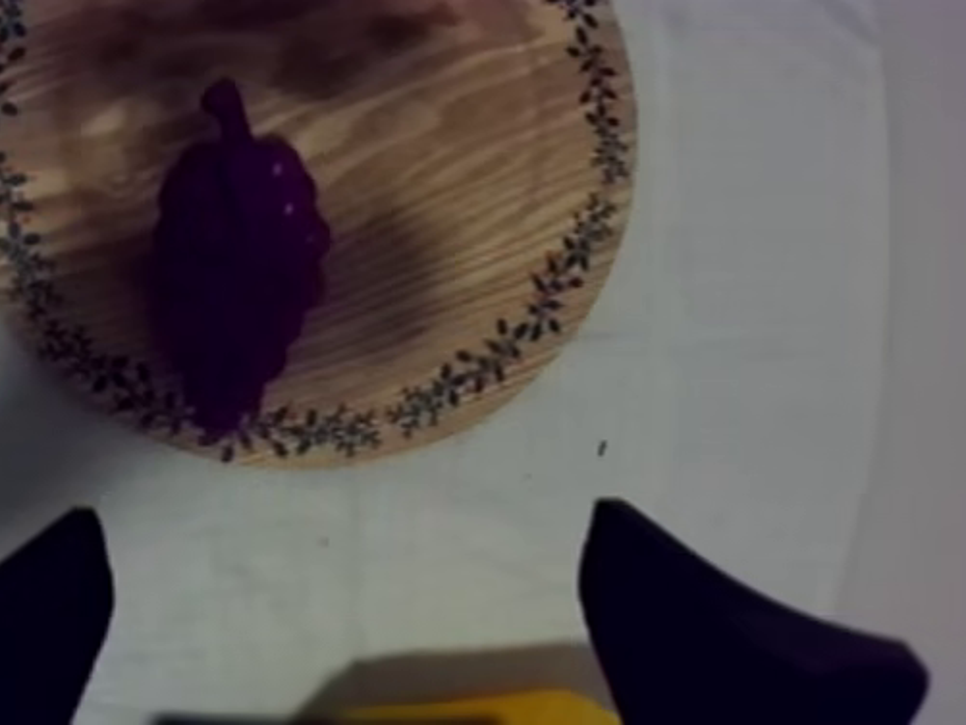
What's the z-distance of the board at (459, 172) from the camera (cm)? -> 31.4 centimetres
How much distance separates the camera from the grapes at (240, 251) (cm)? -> 25.3 centimetres
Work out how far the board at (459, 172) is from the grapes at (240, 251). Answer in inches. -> 4.4 inches
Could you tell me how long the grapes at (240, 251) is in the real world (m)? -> 0.113 metres
